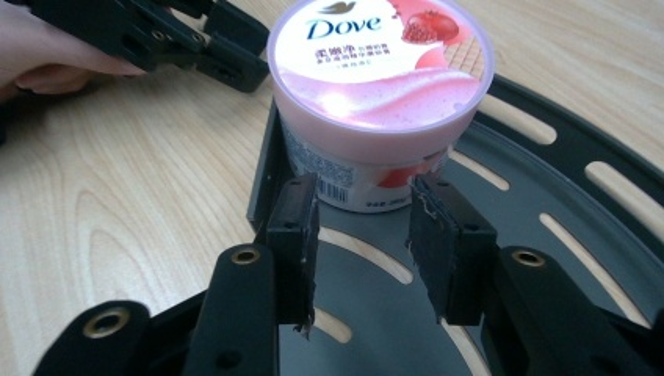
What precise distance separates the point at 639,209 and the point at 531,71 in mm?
116

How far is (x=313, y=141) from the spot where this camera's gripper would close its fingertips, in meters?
0.041

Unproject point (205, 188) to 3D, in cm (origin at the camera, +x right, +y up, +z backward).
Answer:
(-7.1, -0.1, -19.4)

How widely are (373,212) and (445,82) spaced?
0.245ft

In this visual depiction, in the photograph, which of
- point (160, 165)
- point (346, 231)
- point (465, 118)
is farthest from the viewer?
point (160, 165)

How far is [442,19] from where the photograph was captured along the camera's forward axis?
15.5 cm

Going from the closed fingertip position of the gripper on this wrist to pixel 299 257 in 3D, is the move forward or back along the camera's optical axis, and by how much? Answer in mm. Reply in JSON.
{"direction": "back", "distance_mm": 36}

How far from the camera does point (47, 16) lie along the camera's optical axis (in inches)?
5.91

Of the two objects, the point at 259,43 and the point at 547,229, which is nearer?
the point at 547,229

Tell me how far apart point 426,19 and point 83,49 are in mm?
164

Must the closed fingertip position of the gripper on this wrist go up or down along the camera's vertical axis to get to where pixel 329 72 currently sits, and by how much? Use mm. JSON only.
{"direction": "up", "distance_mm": 53}

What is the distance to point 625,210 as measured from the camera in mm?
175

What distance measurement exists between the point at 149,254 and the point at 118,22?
0.364ft

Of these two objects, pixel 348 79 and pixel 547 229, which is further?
pixel 547 229

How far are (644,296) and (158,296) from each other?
23.4 centimetres

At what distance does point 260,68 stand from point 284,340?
148mm

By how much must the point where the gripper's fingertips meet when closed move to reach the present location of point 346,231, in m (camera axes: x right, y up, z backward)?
(-0.001, -0.016, -0.068)

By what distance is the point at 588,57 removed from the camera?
9.82 inches

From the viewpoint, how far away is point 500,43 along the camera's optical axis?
258 mm

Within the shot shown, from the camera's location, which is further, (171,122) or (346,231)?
(171,122)

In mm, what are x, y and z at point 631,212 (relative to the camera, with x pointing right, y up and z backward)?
(156, -13, -175)

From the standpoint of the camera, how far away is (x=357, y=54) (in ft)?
0.472

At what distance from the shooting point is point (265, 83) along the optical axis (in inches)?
9.31

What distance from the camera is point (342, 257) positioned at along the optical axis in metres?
0.173

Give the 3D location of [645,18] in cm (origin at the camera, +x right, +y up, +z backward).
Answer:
(25.1, 13.5, -27.1)

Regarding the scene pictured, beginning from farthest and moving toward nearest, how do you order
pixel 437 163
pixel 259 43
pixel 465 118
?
pixel 259 43
pixel 437 163
pixel 465 118

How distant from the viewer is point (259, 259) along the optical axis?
7.1cm
